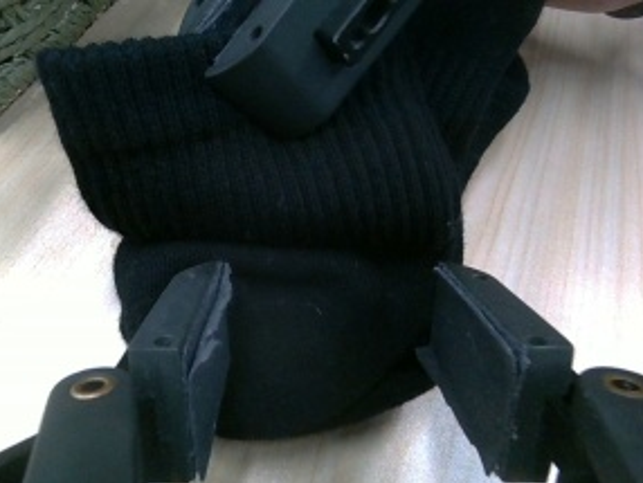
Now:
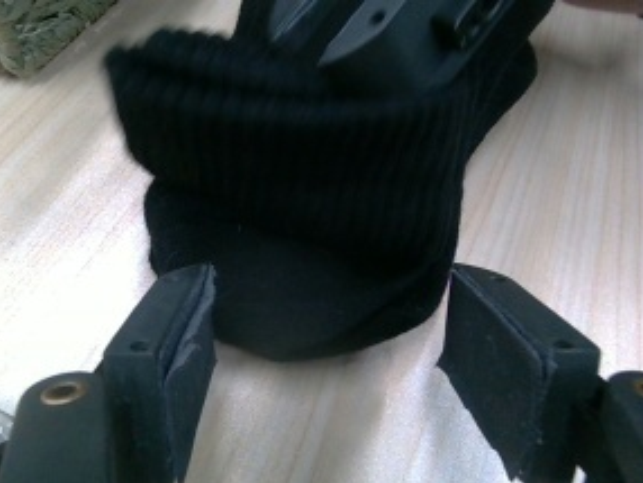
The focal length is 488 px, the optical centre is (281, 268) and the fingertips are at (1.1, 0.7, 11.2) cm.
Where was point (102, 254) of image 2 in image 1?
[79, 319]
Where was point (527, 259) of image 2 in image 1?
[543, 280]
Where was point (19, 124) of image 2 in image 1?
out of view
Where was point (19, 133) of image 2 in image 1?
out of view
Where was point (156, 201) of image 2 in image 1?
[127, 262]
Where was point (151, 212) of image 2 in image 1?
[122, 277]
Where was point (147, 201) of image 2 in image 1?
[116, 263]
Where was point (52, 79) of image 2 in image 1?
[8, 130]
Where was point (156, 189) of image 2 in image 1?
[125, 249]
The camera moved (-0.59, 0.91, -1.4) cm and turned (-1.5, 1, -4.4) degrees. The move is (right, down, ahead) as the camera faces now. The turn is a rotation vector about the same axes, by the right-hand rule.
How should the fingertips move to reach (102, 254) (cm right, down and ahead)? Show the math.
In image 1: (79, 319)
Lens distortion: small
Without the rotation = (79, 319) rotated by (1.5, -1, 4.4) degrees = (67, 290)
Parallax in y = 290 - 254 = 36 px
Pixels from centre = 290 - 268 = 22 px
Depth = (focal length · move down - pixels from centre · move ahead) / parallax = (488 · 0.91 - 22 · (-1.4)) / 36 = (444.08 - (-30.8)) / 36 = 474.88 / 36 = 13.2 cm
Right of the camera = (x - centre x) · depth / focal length = (102 - 281) · 13.2 / 488 = -4.8 cm
Down from the camera = (y - centre y) · depth / focal length = (254 - 268) · 13.2 / 488 = -0.4 cm
From the fingertips = (right, down, depth) - fingertips = (-4.8, -0.4, 13.2) - (1.1, 0.7, 11.2) = (-5.9, -1.1, 2.0) cm
Between the fingers? no
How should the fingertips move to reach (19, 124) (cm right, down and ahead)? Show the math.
In image 1: out of view, so can't triangulate
Estimated depth ≈ 13.6 cm
Right of the camera = (x - centre x) · depth / focal length = (19 - 281) · 13.6 / 488 = -7.3 cm
Down from the camera = (y - centre y) · depth / focal length = (124 - 268) · 13.6 / 488 = -4.0 cm
From the fingertips = (right, down, depth) - fingertips = (-7.3, -4.0, 13.6) - (1.1, 0.7, 11.2) = (-8.4, -4.7, 2.4) cm
Between the fingers? no
